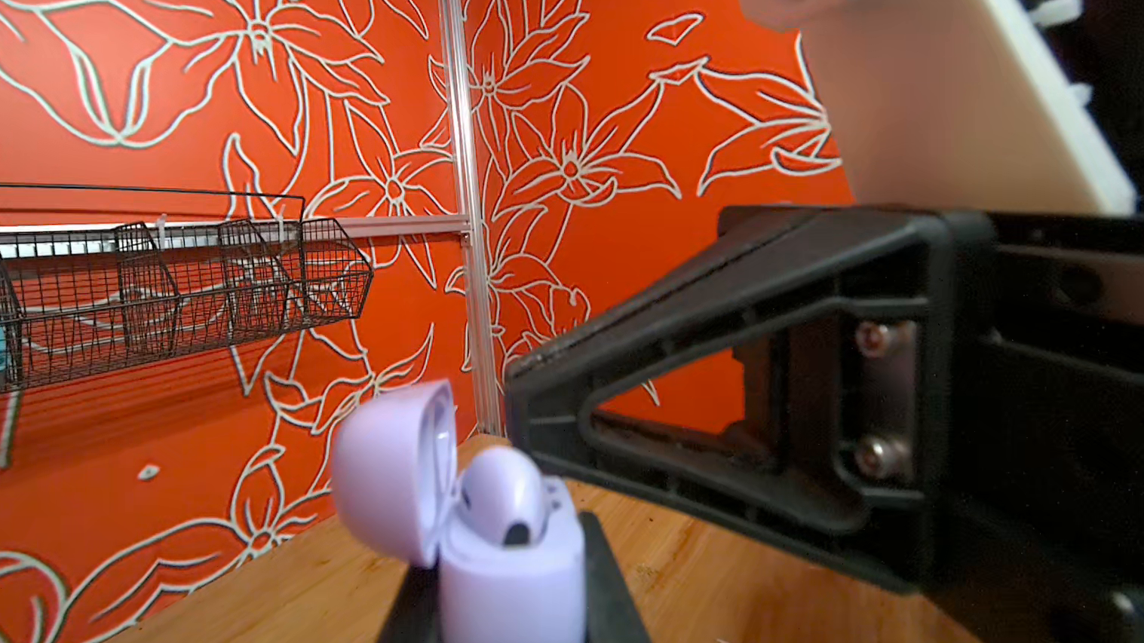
Which half of the frame is the worse place to drop a tool that must not touch the lid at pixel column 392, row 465, left or right?
Left.
If the lid were shoved to the left across the picture, would it head toward the middle or the edge?
The edge.
